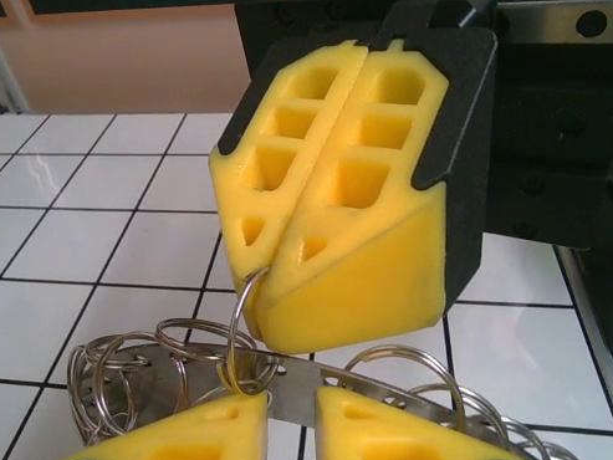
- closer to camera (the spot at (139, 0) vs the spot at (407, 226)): The spot at (407, 226).
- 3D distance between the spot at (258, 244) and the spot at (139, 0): 66 centimeters.
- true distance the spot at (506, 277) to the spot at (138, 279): 32 centimeters.
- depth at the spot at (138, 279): 43 centimeters.
